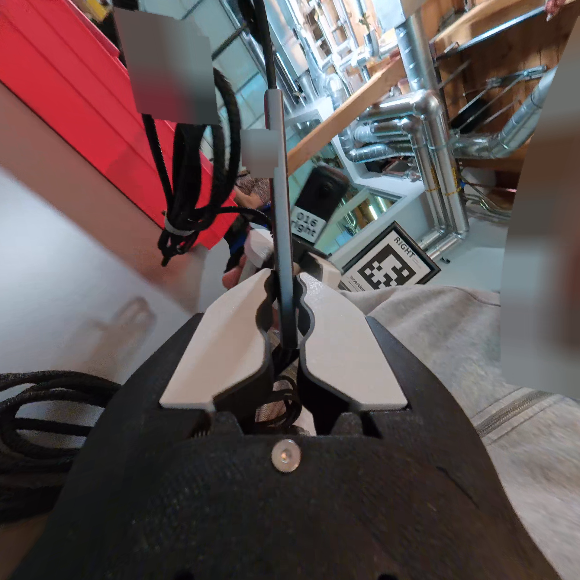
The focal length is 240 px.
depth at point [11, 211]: 15.9 centimeters
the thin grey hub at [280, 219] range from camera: 11.5 centimeters
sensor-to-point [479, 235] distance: 289.8 centimeters
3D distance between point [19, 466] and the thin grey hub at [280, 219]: 13.8 centimeters
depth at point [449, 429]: 5.8 centimeters
